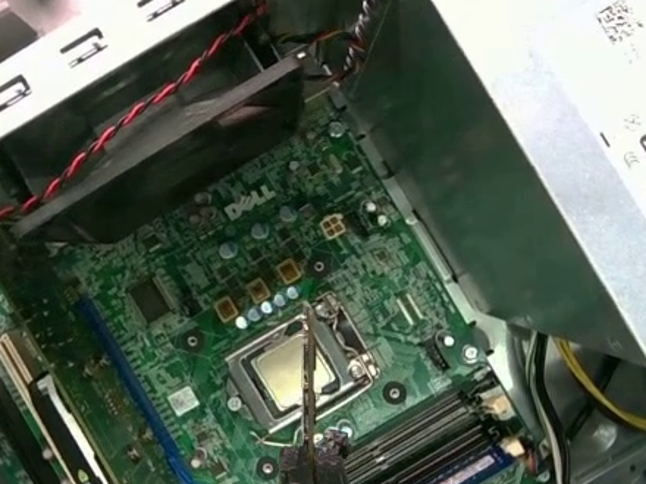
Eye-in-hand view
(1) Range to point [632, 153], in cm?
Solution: 16 cm
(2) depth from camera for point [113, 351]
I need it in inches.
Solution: 11 in
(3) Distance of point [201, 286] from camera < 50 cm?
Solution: yes
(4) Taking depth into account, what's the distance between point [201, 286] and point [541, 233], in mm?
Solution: 173 mm
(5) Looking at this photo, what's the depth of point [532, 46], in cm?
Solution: 16 cm
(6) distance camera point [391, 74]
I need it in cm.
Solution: 22 cm
